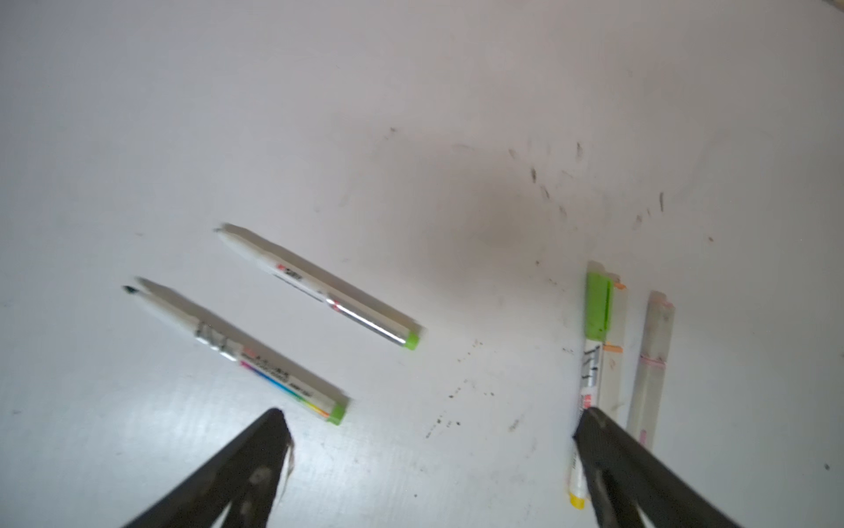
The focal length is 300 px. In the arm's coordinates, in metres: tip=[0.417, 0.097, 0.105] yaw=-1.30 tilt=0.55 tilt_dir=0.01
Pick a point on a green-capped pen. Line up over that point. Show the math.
Green-capped pen: pixel (592, 370)
Where the gripper would land: (405, 352)
Error right in the picture ≈ 0.124 m
Error up in the picture ≈ -0.014 m
Picture right, in the arm's axes = (cos(yaw), sin(yaw)) = (cos(-1.30), sin(-1.30)) = (0.267, -0.964)
Picture up, in the arm's axes = (-sin(yaw), cos(yaw)) = (0.964, 0.267)
Move = error right × picture right + error up × picture up = 0.124 × (0.267, -0.964) + (-0.014) × (0.964, 0.267) = (0.020, -0.123) m
Goal = tip + move = (0.417, 0.097) + (0.020, -0.123) = (0.437, -0.026) m
Distance to move = √(0.020² + (-0.123)²) = 0.125 m
Already lined up (within 0.02 m)? 0.125 ≥ 0.02, so no
